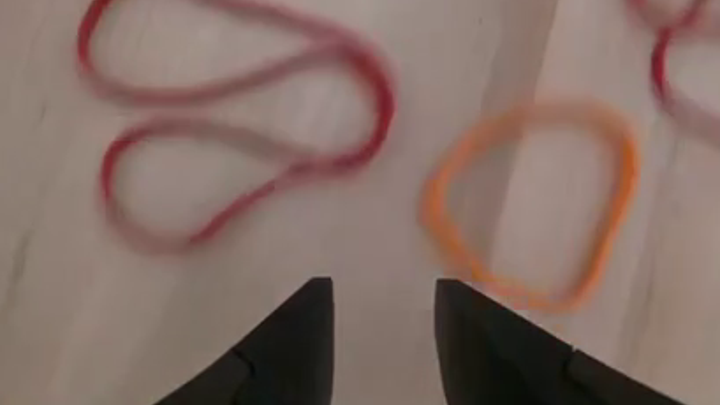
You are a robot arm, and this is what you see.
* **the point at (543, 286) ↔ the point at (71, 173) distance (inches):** 5
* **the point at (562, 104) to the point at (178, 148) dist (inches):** 4
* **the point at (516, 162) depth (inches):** 6
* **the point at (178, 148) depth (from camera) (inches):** 5
